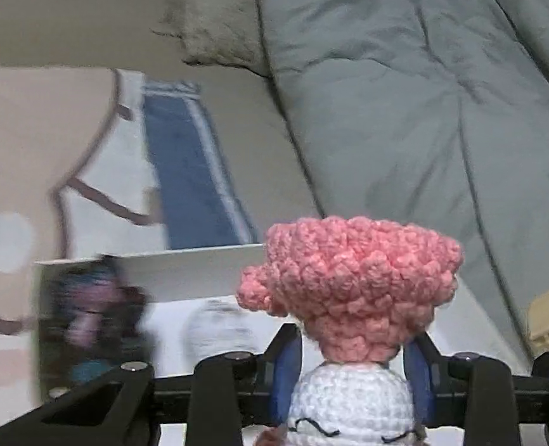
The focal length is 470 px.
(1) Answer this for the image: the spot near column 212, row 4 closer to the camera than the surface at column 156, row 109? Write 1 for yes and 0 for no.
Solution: 0
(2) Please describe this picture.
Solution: A black gripper holds a pink and white crocheted item with a stitched face, above a white box with a few blurry things in it, with grey and patterned fabric behind.
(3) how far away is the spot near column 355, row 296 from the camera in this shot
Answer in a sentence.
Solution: The spot near column 355, row 296 is at a depth of 0.121 m.
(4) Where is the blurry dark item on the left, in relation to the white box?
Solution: The blurry dark item is in the white box.
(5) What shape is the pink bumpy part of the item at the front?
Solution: Like a mushroom or treetop
